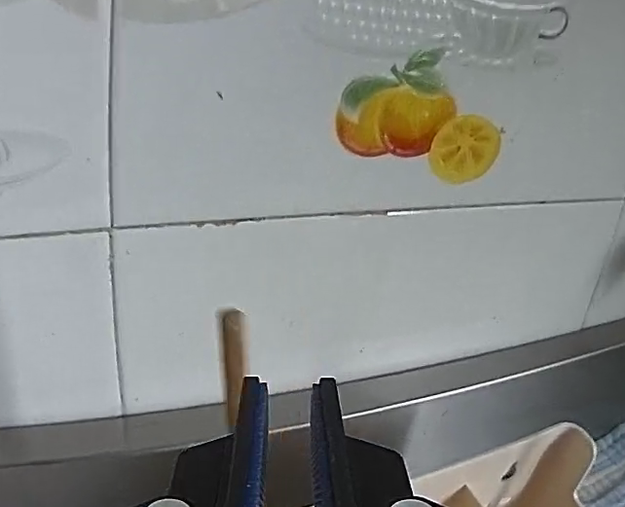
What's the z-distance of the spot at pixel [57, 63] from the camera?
Looks like 20.7 cm.
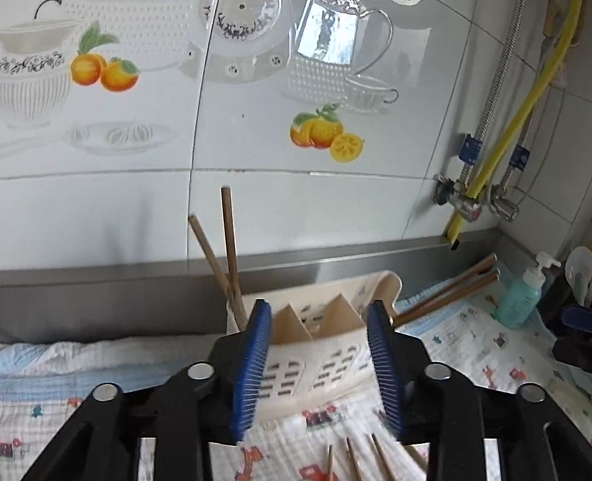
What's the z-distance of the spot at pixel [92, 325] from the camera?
Looks like 32.3 cm.
